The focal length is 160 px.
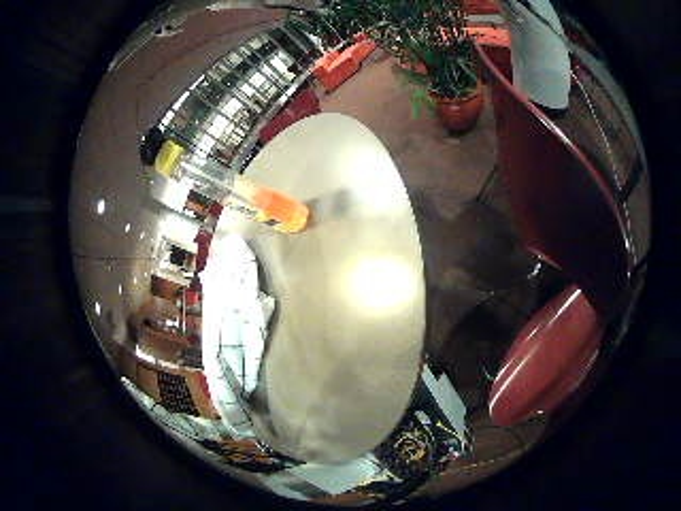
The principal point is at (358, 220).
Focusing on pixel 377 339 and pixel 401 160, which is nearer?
pixel 377 339

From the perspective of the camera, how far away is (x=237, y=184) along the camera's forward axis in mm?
140

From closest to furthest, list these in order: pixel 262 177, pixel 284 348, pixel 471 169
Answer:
pixel 284 348
pixel 262 177
pixel 471 169

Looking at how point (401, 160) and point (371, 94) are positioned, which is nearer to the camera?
point (401, 160)

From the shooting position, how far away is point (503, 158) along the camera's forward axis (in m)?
0.261

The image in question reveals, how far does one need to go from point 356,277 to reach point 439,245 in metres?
0.818

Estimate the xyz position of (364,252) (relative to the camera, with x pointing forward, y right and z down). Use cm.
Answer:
(14.5, 0.2, 3.5)

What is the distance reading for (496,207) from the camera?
2.358 ft

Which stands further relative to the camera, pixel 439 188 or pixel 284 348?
pixel 439 188

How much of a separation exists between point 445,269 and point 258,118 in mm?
5739

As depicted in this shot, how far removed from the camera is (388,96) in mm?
1718

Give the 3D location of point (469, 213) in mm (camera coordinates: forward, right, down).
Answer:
(799, 596, 0)

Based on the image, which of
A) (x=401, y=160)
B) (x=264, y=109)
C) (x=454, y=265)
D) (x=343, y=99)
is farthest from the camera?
(x=264, y=109)

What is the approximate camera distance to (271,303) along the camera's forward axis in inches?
6.99

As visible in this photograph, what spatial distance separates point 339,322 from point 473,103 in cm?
118.3

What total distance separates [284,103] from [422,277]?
6013 mm

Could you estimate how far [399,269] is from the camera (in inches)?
4.79

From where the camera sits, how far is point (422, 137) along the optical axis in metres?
1.188

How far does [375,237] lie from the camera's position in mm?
144

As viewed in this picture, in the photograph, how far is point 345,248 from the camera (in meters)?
0.158

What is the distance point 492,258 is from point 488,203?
0.307 m

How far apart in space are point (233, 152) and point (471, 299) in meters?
5.415

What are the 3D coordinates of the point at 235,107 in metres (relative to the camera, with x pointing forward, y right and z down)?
(3.210, -3.664, -3.049)
